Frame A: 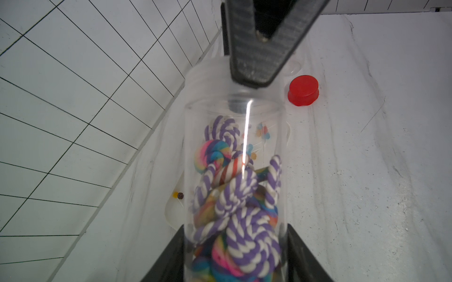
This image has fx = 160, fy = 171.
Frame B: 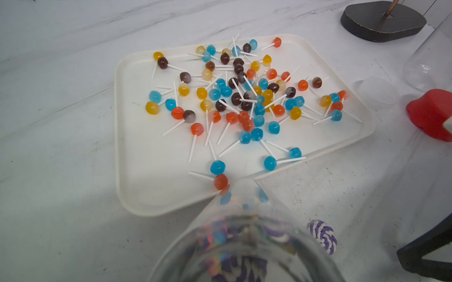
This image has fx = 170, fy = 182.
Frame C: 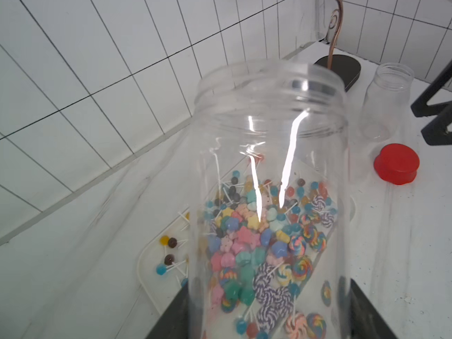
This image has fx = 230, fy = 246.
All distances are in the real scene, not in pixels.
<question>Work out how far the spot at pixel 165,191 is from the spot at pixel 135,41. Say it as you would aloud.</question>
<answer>Twenty-six centimetres.</answer>
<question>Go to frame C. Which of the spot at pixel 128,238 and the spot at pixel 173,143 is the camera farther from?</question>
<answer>The spot at pixel 173,143.</answer>
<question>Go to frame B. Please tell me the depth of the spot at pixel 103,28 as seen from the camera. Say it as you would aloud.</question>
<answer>Twenty-nine centimetres.</answer>
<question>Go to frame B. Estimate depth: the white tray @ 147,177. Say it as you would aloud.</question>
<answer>Seventeen centimetres.</answer>
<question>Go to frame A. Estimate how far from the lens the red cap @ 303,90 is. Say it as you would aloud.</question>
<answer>Thirty-seven centimetres.</answer>
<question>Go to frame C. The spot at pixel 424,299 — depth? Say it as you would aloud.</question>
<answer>Twenty-seven centimetres.</answer>
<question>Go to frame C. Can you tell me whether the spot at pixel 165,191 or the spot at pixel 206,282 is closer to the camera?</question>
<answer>The spot at pixel 206,282.</answer>
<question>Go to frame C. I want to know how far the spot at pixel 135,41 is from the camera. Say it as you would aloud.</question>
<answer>Forty-five centimetres.</answer>
